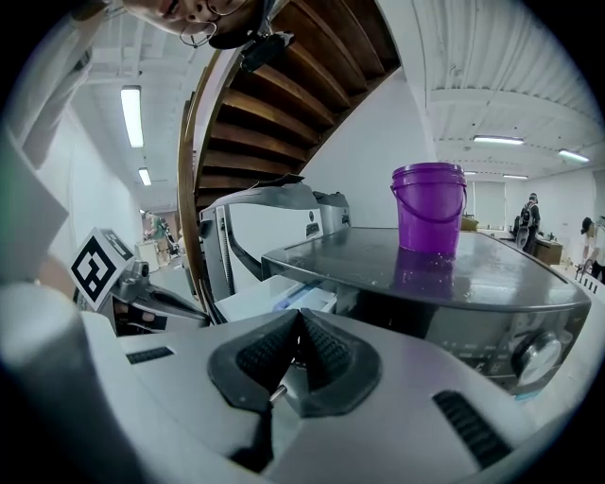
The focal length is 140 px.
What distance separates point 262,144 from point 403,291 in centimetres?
157.1

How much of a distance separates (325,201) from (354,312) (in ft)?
3.631

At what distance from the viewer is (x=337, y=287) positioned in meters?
0.179

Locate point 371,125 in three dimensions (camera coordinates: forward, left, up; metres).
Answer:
(1.205, -0.715, 1.222)

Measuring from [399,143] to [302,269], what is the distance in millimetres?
1667

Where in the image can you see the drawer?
(285,298)

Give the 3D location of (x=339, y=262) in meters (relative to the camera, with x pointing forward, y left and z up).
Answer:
(0.238, -0.061, -0.040)

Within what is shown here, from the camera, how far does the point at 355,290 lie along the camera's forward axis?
16.0 cm

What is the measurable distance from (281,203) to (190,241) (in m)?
1.228

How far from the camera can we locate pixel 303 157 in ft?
5.593

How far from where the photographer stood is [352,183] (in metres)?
1.507

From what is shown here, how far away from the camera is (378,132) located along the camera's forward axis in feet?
3.919

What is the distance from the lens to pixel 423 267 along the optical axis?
0.569ft

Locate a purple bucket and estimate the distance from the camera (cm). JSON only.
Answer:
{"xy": [431, 206], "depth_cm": 21.1}

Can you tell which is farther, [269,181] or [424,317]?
[269,181]

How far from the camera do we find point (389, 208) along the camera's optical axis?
4.457 ft

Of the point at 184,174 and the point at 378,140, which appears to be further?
the point at 378,140

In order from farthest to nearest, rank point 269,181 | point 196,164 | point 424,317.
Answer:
point 196,164
point 269,181
point 424,317

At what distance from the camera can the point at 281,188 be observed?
0.613 m
